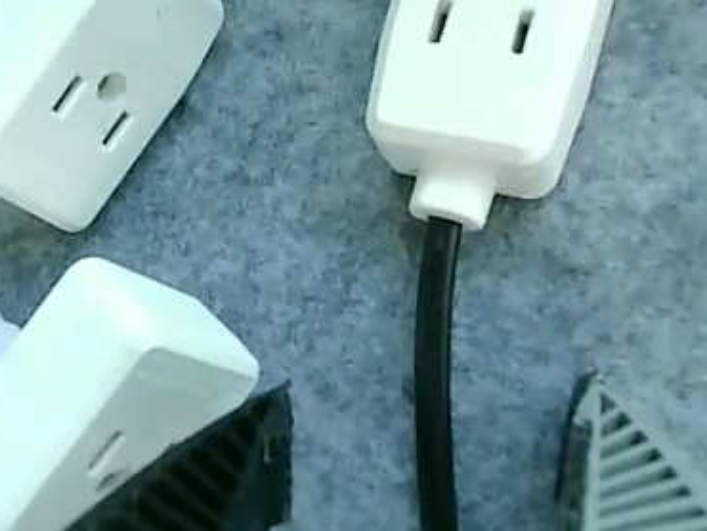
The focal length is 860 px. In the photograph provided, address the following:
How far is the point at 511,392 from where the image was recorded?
0.149 meters

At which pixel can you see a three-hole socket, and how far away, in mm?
(75, 67), 153 mm

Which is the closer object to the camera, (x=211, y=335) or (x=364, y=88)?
(x=211, y=335)

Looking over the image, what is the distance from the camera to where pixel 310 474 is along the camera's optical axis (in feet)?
0.520

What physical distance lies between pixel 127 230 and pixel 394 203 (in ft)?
0.193

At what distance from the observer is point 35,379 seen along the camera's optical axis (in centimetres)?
12.7

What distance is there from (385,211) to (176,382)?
5.6cm

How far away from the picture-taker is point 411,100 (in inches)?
5.52

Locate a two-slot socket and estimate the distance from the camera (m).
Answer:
[503, 29], 0.137 m

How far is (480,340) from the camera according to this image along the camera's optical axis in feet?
0.500

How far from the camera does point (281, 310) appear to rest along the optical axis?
16.8 cm

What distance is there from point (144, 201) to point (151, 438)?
0.066m

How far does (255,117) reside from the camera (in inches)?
7.05

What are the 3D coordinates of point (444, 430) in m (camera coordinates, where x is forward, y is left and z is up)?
(0.145, -0.015, -0.028)

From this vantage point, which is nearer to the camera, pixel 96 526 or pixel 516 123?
pixel 96 526

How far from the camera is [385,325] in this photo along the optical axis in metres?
0.160

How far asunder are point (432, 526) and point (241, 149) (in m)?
0.084

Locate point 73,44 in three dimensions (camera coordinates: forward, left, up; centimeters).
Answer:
(15.1, 4.9, 3.8)

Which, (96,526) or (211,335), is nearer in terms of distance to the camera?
(96,526)
